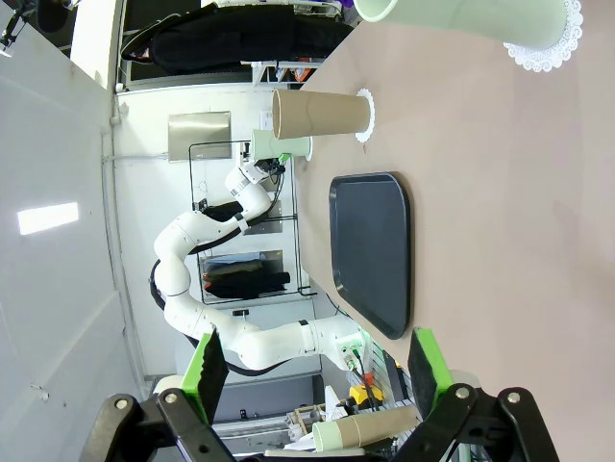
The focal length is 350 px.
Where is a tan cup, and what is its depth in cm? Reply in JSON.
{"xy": [302, 113], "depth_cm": 53.0}
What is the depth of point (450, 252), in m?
0.392
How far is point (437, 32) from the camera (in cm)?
34.7
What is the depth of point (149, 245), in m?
3.992
